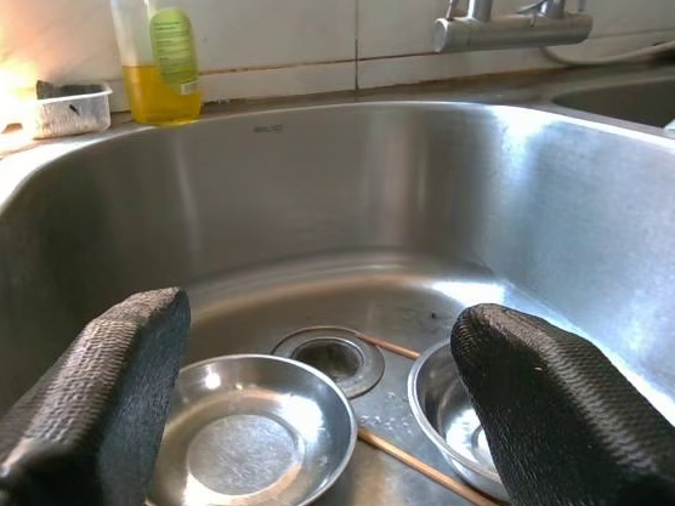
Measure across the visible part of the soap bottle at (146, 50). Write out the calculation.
Actual size ≈ 6.5 cm
Edges: (120, 54), (194, 45)
Apparent size = sqrt((194 - 120)^2 + (54 - 45)^2) = 75 px
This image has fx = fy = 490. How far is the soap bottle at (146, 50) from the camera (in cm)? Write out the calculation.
Distance from the camera = focal length * actual size / apparent size = 490 * 6.5 / 75 = 42.5 cm
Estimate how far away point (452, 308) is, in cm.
50.8
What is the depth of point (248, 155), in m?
0.492
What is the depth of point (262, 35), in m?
0.506
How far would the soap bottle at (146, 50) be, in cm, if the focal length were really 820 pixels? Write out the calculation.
Distance from the camera = focal length * actual size / apparent size = 820 * 6.5 / 75 = 71.1 cm
